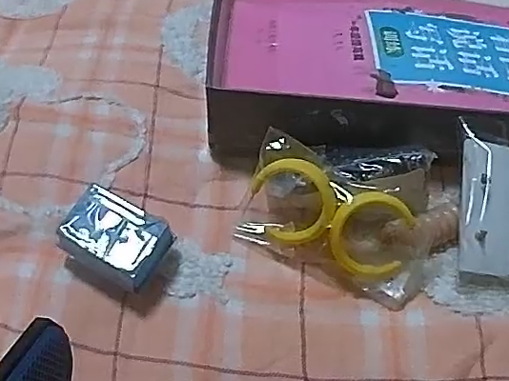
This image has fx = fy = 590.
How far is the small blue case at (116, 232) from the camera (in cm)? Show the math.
True size ≈ 3.4 cm
Opposite edges: (94, 275), (132, 204)
Apparent size = sqrt((132 - 94)^2 + (275 - 204)^2) = 81 px
Distance from the camera = focal length * true size / apparent size = 590 * 3.4 / 81 = 24.8 cm
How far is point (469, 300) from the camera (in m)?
0.253
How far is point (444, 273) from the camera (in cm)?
26.2
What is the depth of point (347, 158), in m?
0.268
